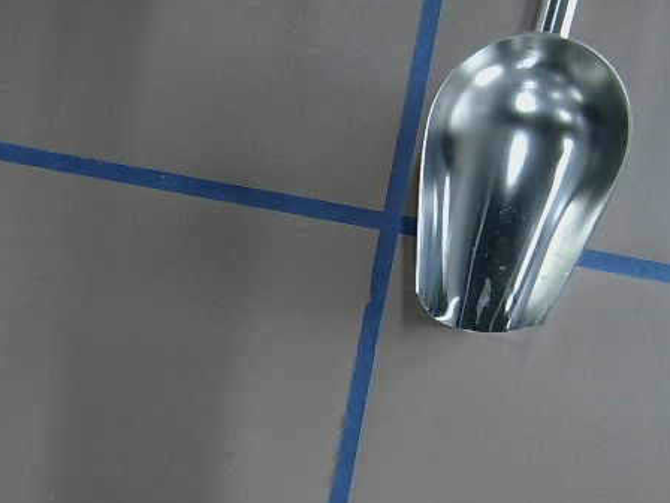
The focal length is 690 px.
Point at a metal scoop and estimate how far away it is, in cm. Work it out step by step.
Pixel: (521, 184)
Endpoints: (426, 126), (627, 141)
Size in the image = sqrt((627 - 426)^2 + (141 - 126)^2) = 202 px
Actual size: about 9.5 cm
Depth = focal length * actual size / size in the image = 690 * 9.5 / 202 = 32.5 cm
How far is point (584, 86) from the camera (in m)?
0.328
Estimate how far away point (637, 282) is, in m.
0.369
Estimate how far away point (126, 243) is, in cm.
37.6
